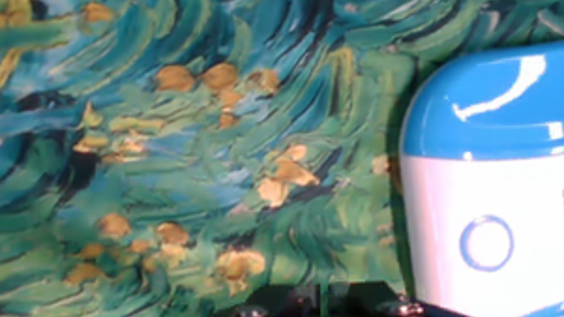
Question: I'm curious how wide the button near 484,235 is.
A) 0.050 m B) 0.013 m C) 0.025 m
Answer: C

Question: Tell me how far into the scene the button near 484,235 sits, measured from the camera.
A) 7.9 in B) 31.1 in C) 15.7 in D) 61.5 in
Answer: C

